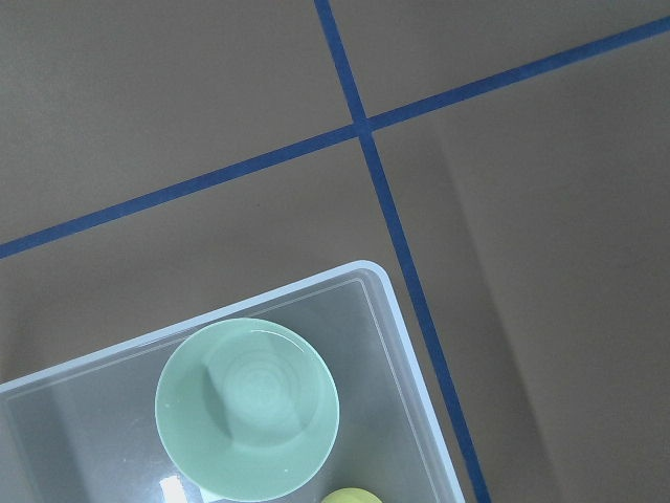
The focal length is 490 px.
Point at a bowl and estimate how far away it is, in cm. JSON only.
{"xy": [247, 408], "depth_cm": 35.5}
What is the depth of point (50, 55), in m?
0.36
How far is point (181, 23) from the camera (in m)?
0.35
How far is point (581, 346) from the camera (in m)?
0.35
